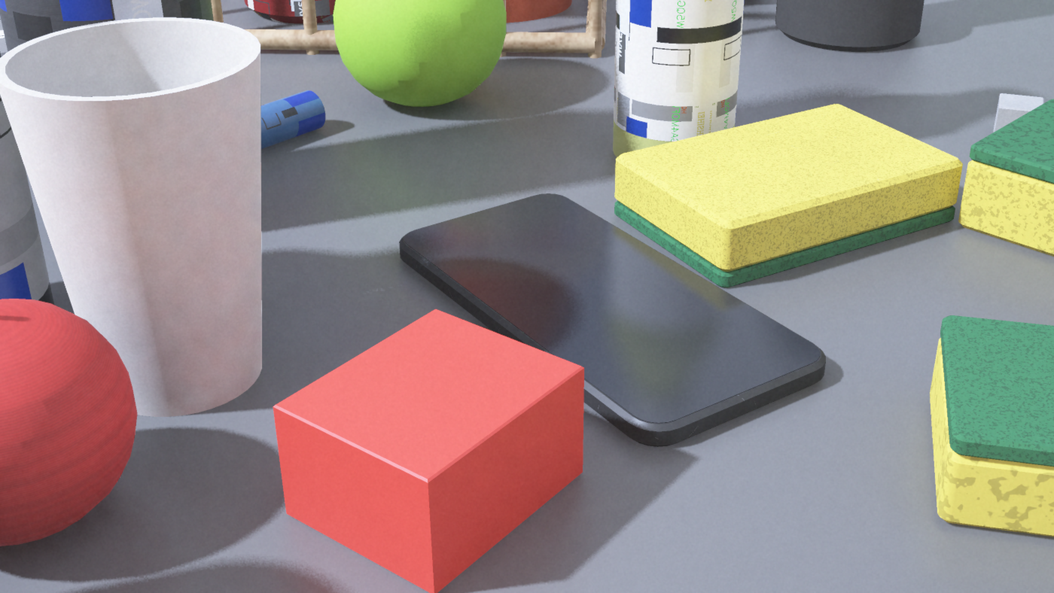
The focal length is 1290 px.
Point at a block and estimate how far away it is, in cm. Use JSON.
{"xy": [431, 445], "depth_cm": 31.7}
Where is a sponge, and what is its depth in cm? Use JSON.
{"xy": [784, 192], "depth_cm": 47.1}
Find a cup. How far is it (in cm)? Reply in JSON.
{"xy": [151, 195], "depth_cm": 35.0}
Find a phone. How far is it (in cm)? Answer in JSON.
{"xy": [614, 316], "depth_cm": 42.8}
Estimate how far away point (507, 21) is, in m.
0.74
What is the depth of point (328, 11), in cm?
73.8
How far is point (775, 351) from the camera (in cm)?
40.8
